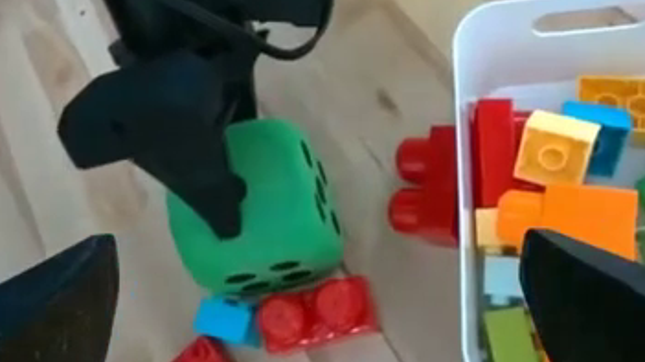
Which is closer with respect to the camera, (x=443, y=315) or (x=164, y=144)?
(x=164, y=144)

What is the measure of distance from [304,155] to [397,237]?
8.3 centimetres

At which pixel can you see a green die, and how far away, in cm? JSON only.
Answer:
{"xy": [252, 226], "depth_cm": 30.6}

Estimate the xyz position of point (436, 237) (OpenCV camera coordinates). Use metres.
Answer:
(0.062, 0.031, 0.336)

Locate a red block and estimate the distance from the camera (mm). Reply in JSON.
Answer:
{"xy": [315, 316], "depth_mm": 330}

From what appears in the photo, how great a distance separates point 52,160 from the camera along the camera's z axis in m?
0.447

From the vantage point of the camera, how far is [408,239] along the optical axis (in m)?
0.360

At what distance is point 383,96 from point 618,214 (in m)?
0.168

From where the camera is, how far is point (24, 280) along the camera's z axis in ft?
0.269

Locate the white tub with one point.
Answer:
(612,17)

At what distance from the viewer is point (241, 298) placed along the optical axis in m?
0.344

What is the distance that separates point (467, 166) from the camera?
1.032ft

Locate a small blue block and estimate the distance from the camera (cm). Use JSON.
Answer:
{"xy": [223, 318], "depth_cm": 33.9}

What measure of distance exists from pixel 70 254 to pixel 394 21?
0.356 metres

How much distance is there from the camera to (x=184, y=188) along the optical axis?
0.864 ft

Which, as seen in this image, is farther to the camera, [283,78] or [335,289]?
[283,78]

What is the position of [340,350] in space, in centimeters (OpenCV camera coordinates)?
(1.0, 9.7, 34.7)

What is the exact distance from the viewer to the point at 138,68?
24.9 cm

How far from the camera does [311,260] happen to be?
320mm

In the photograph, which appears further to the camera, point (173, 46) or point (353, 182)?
point (353, 182)

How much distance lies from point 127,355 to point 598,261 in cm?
34.4
